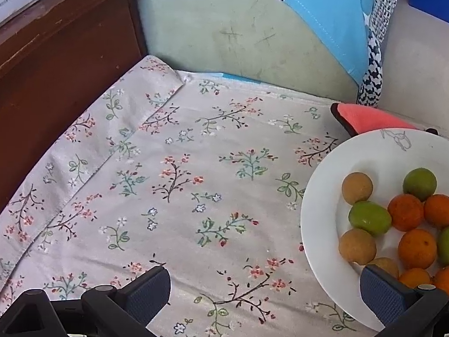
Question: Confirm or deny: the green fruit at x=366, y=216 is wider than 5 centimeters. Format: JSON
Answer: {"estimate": false}

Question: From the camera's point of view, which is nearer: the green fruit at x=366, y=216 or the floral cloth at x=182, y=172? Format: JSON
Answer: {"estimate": "green fruit"}

